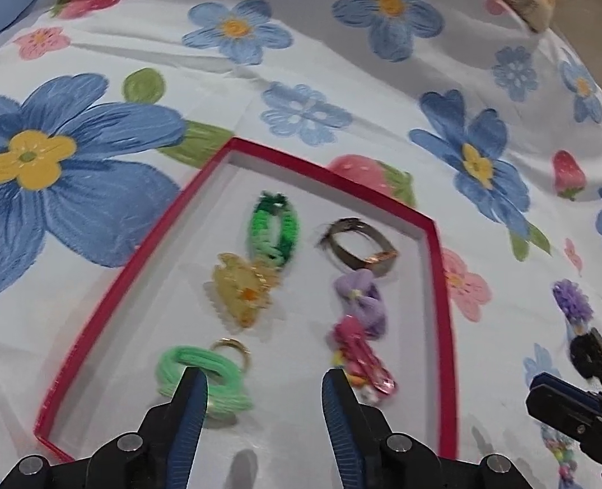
Query: In this picture, how far from the camera is the point at 278,18?
a: 94 mm b: 424 mm c: 199 mm
Result: b
Query: What is the distance between the point at 18,70 and the point at 294,338, measured point to point?
a: 619 mm b: 423 mm
Result: b
Query: What's the camera's distance to the point at 18,70?
a: 888 mm b: 484 mm c: 144 mm d: 264 mm
Result: d
Query: Please report the distance between the lens and the point at 391,481.
a: 63 mm b: 42 mm
Result: a
